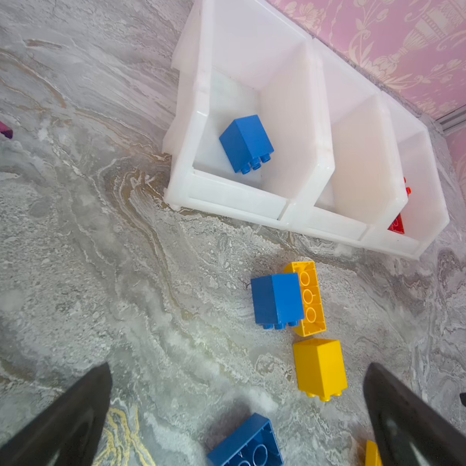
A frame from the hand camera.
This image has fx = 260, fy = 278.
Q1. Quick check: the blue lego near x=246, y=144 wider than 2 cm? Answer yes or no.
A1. yes

